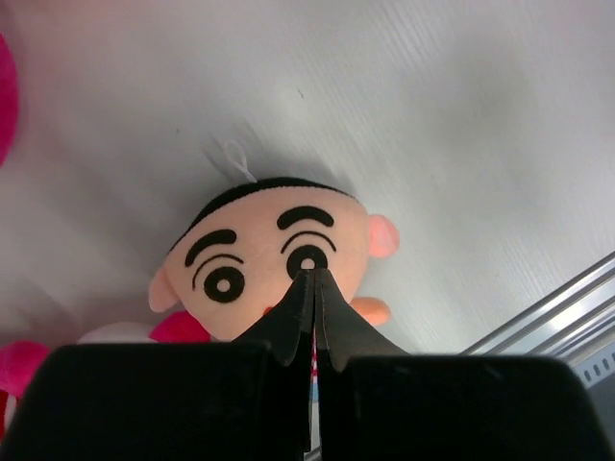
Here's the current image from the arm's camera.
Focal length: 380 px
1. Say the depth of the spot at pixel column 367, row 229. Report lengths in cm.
22.0 cm
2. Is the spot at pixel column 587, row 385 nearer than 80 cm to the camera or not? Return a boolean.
true
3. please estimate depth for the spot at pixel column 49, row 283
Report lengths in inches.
10.5 in
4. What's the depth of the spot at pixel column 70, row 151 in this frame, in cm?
24.1 cm
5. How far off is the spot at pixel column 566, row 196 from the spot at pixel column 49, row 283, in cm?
40.9 cm
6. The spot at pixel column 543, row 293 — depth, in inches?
13.4 in
